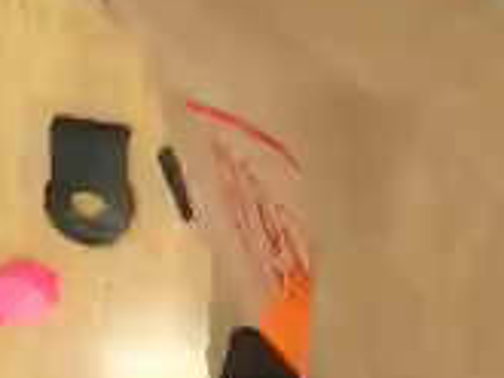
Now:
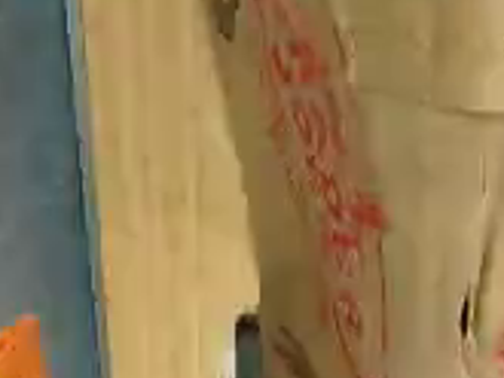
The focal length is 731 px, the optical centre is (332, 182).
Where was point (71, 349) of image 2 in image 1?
out of view
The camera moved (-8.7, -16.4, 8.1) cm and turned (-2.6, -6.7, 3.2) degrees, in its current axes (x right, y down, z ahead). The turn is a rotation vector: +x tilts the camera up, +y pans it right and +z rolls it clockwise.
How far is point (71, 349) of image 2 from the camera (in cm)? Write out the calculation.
In image 1: out of view, so can't triangulate
Depth by eye ≈ 55.4 cm
